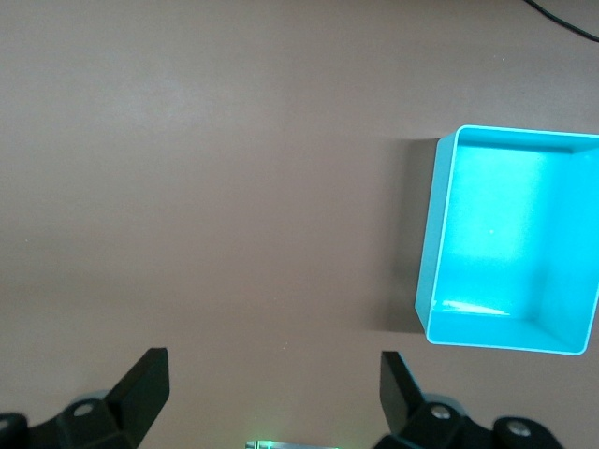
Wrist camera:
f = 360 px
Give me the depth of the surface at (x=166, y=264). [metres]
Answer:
around 0.643m
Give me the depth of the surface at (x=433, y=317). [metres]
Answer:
around 0.628m
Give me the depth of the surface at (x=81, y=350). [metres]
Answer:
around 0.678m
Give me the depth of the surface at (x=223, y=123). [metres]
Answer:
around 0.596m
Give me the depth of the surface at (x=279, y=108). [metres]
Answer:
around 0.589m
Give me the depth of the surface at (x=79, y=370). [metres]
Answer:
around 0.686m
